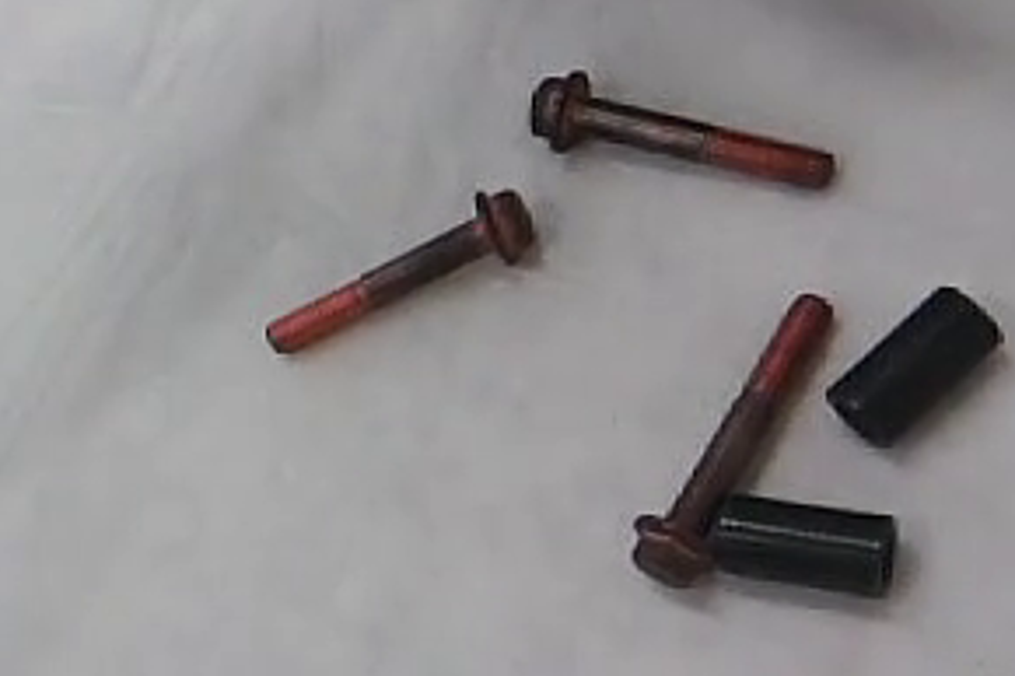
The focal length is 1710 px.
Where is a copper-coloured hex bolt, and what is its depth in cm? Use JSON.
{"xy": [572, 117], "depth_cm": 42.9}
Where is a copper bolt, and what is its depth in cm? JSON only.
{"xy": [502, 225], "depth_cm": 42.6}
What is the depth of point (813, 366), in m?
0.392
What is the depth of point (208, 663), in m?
0.433
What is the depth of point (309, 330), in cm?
44.9
